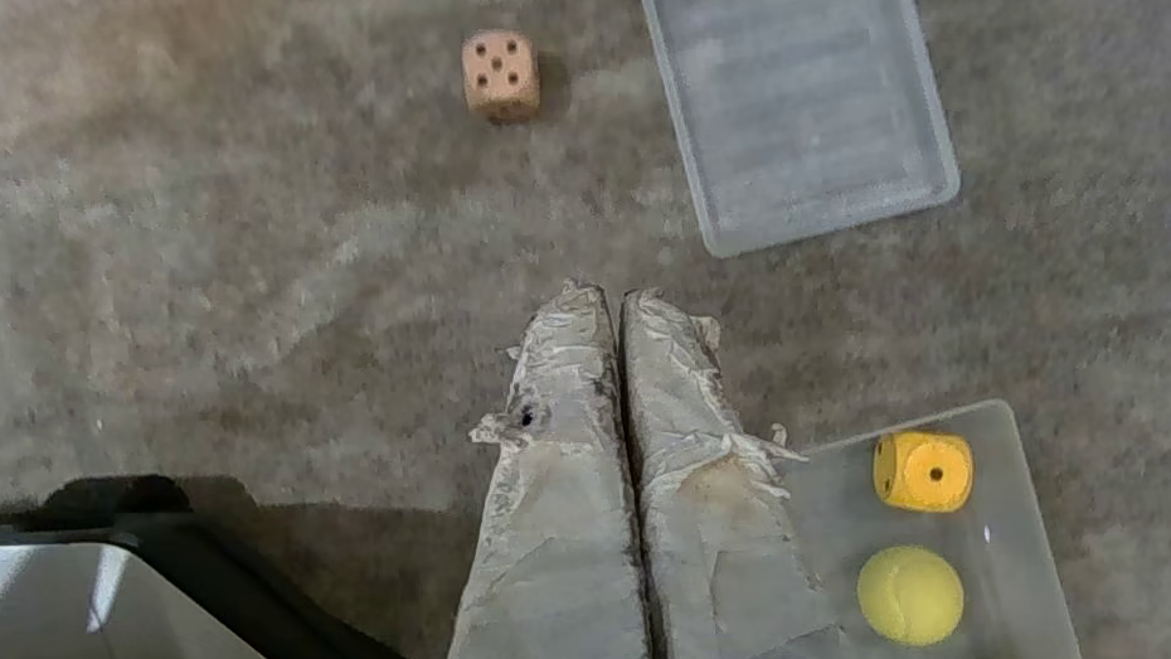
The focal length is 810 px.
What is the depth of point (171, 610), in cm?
36.5
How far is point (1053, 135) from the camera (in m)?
0.58
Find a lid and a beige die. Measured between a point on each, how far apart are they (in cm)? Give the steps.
Lid: pixel (791, 73), depth ≈ 58.9 cm
Beige die: pixel (501, 73), depth ≈ 55.9 cm
Offset across the image ≈ 21.1 cm
Depth offset = 58.9 - 55.9 = 3.0 cm
Total distance = √(offset across the image² + depth offset²) = √(21.1² + 3.0²) = 21.3 cm
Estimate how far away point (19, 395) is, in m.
0.64
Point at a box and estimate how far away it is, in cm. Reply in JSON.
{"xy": [1006, 500], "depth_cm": 53.0}
